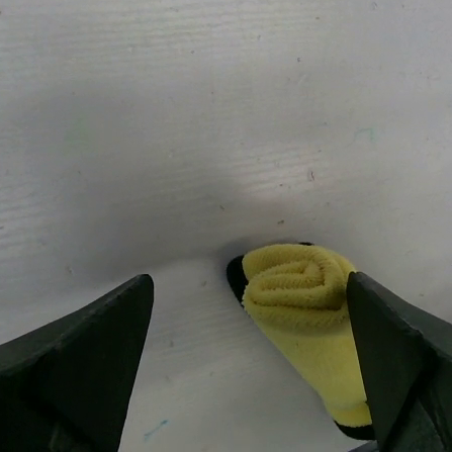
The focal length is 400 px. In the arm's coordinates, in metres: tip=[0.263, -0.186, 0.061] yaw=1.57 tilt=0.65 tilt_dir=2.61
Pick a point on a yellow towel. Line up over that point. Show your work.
Yellow towel: pixel (296, 295)
Going straight down, the gripper lands at: (217, 234)
Error right in the image ≈ 0.019 m
Error up in the image ≈ -0.011 m
Image right, in the arm's axes = (cos(yaw), sin(yaw)) = (cos(1.57), sin(1.57)) = (0.001, 1.000)
Image up, in the arm's axes = (-sin(yaw), cos(yaw)) = (-1.000, 0.001)
Move = error right × image right + error up × image up = 0.019 × (0.001, 1.000) + (-0.011) × (-1.000, 0.001) = (0.011, 0.019) m
Target = tip + move = (0.263, -0.186) + (0.011, 0.019) = (0.274, -0.167) m
Distance to move = √(0.011² + 0.019²) = 0.022 m
Lined up already (within 0.02 m)? 0.022 ≥ 0.02, so no
